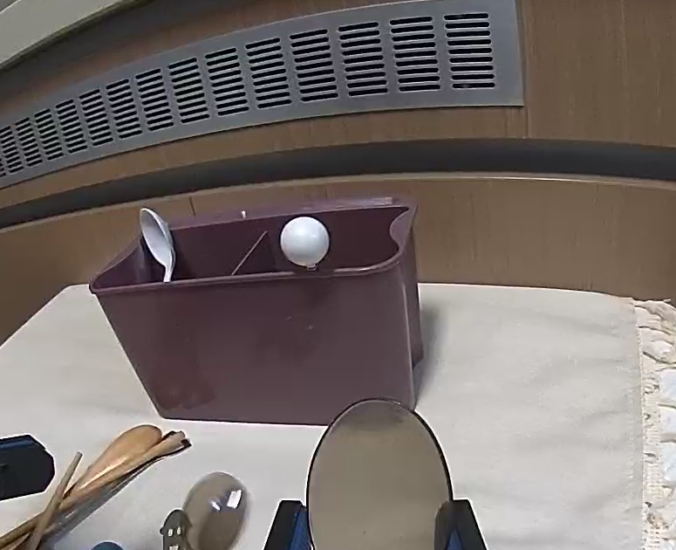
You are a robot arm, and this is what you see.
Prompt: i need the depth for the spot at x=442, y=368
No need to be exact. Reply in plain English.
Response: Approximately 34 centimeters.

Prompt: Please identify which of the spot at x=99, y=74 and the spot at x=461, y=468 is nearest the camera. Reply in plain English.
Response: Pretty sure it's the spot at x=461, y=468.

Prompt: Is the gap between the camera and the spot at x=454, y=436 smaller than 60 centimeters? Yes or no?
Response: yes

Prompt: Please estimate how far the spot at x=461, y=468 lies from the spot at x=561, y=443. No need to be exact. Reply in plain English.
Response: Around 6 centimeters.

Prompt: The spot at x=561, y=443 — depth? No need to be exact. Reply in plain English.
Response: Roughly 26 centimeters.

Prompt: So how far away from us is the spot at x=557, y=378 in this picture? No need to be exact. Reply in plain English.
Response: Its depth is about 31 centimeters.

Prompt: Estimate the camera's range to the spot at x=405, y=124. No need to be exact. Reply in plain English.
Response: About 38 centimeters from the camera.

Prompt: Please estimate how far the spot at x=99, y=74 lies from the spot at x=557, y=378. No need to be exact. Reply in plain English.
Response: The distance is about 46 centimeters.

